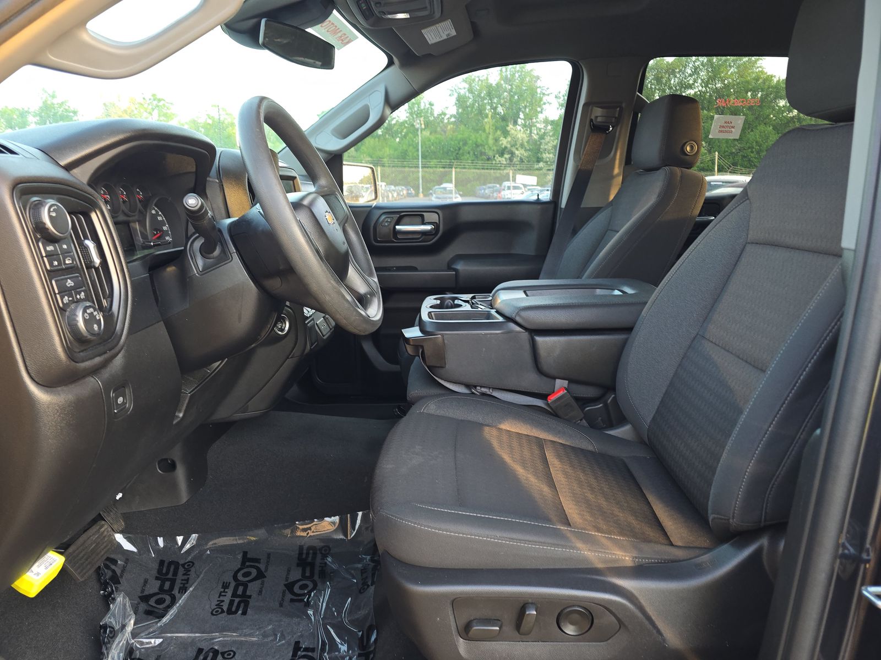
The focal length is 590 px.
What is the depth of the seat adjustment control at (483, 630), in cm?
71.9
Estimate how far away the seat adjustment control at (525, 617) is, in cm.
71.3
